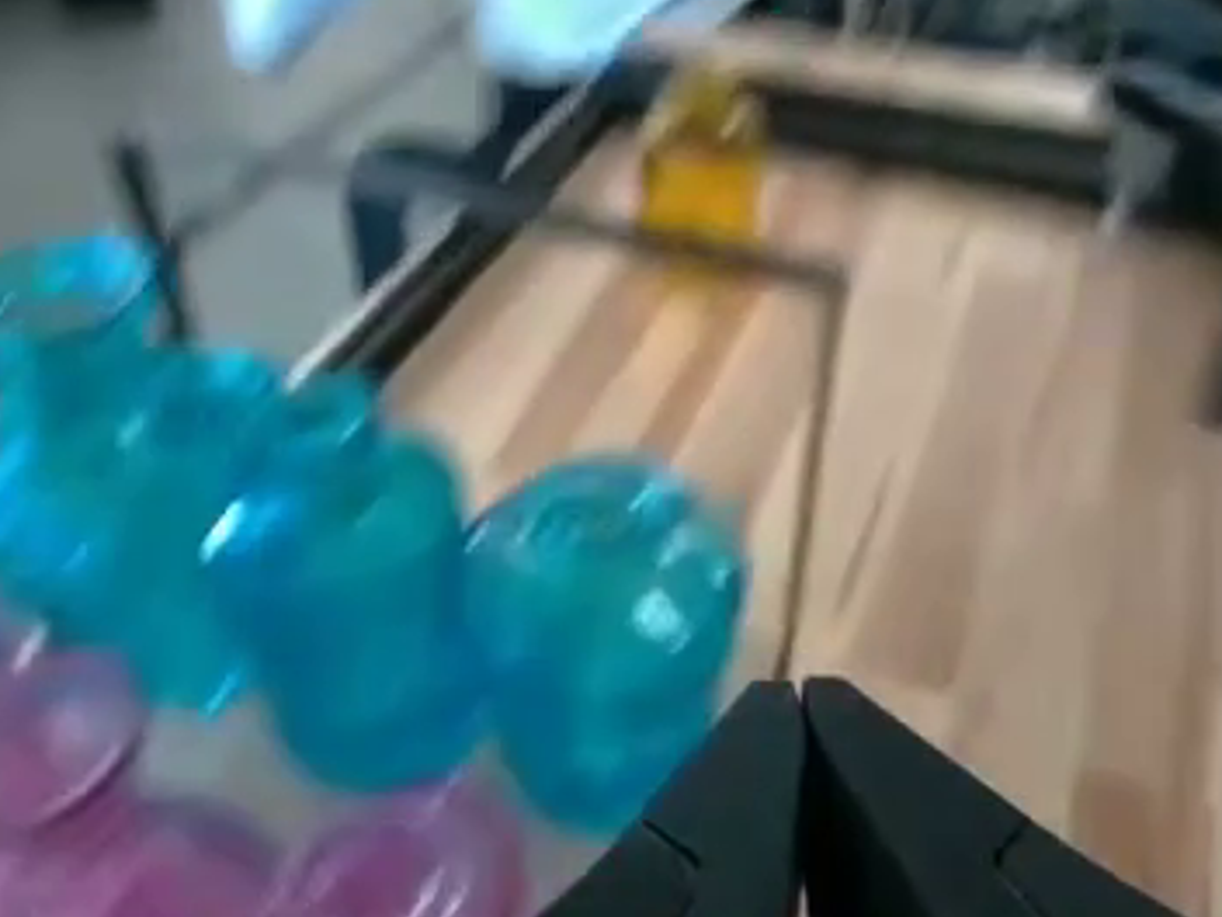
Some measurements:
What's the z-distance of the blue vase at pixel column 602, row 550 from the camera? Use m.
0.249
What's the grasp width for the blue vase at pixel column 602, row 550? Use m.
0.058
